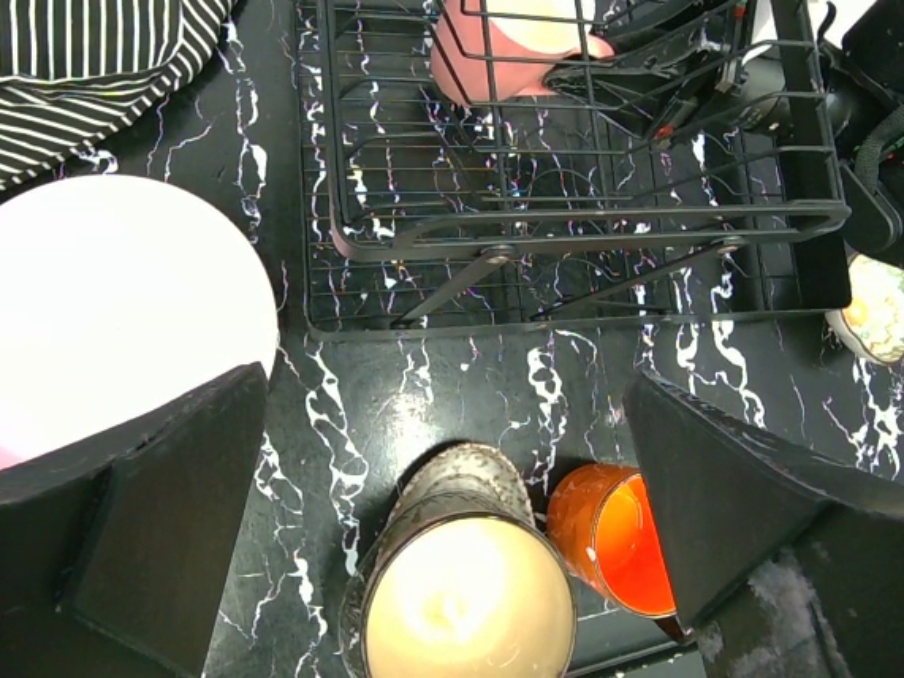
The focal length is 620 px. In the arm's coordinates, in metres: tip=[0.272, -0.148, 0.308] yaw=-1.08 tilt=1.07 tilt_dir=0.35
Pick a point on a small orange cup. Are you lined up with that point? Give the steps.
Small orange cup: pixel (594, 510)
Where the gripper would land if lowered vertically: (343, 404)
Error right in the picture ≈ 0.151 m
Error up in the picture ≈ -0.064 m
Picture right, in the arm's axes = (cos(yaw), sin(yaw)) = (cos(-1.08), sin(-1.08)) = (0.471, -0.882)
Picture up, in the arm's axes = (-sin(yaw), cos(yaw)) = (0.882, 0.471)
Move = error right · picture right + error up · picture up = 0.151 · (0.471, -0.882) + (-0.064) · (0.882, 0.471) = (0.015, -0.163) m
Target = tip + move = (0.272, -0.148) + (0.015, -0.163) = (0.287, -0.311) m
Distance to move = √(0.015² + (-0.163)²) = 0.164 m
Lined up (within 0.02 m)? 0.164 ≥ 0.02, so no
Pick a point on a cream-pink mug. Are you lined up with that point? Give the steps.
Cream-pink mug: pixel (545, 40)
Where the gripper would land if lowered vertically: (343, 404)
Error right in the picture ≈ 0.094 m
Error up in the picture ≈ 0.210 m
Picture right, in the arm's axes = (cos(yaw), sin(yaw)) = (cos(-1.08), sin(-1.08)) = (0.471, -0.882)
Picture up, in the arm's axes = (-sin(yaw), cos(yaw)) = (0.882, 0.471)
Move = error right · picture right + error up · picture up = 0.094 · (0.471, -0.882) + 0.210 · (0.882, 0.471) = (0.229, 0.016) m
Target = tip + move = (0.272, -0.148) + (0.229, 0.016) = (0.501, -0.132) m
Distance to move = √(0.229² + 0.016²) = 0.230 m
Lined up (within 0.02 m)? 0.230 ≥ 0.02, so no
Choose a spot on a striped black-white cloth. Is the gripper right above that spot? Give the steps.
Striped black-white cloth: pixel (84, 19)
Where the gripper would land if lowered vertically: (343, 404)
Error right in the picture ≈ -0.176 m
Error up in the picture ≈ 0.233 m
Picture right, in the arm's axes = (cos(yaw), sin(yaw)) = (cos(-1.08), sin(-1.08)) = (0.471, -0.882)
Picture up, in the arm's axes = (-sin(yaw), cos(yaw)) = (0.882, 0.471)
Move = error right · picture right + error up · picture up = -0.176 · (0.471, -0.882) + 0.233 · (0.882, 0.471) = (0.123, 0.265) m
Target = tip + move = (0.272, -0.148) + (0.123, 0.265) = (0.395, 0.117) m
Distance to move = √(0.123² + 0.265²) = 0.292 m
Lined up (within 0.02 m)? 0.292 ≥ 0.02, so no
